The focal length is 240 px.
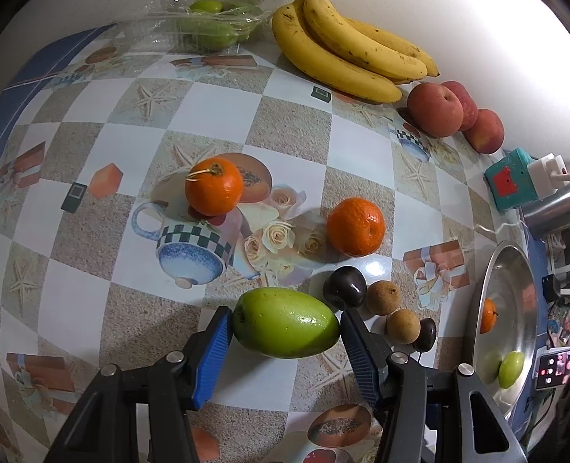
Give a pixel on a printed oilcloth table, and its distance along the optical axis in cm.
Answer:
[288, 127], 18.9 cm

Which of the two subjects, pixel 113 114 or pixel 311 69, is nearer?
pixel 113 114

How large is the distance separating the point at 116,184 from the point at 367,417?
26.3 cm

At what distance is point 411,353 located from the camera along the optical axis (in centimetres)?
15.9

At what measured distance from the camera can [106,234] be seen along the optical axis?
13.2cm

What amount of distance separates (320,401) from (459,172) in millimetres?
305

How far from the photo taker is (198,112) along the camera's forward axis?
0.573 feet

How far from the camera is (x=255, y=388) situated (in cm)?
12.7

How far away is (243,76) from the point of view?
199mm

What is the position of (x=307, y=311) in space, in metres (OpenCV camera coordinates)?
(0.010, 0.038, 0.108)

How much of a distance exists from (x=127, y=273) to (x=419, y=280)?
226 mm

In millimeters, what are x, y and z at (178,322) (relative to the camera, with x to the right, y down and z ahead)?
(-66, 56, 129)

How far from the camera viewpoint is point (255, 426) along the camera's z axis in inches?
4.64

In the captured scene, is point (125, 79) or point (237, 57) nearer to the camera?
point (125, 79)

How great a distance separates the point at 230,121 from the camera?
17.9 centimetres

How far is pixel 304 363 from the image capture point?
0.456 feet

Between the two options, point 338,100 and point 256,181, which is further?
point 338,100

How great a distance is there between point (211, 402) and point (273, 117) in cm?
22.2
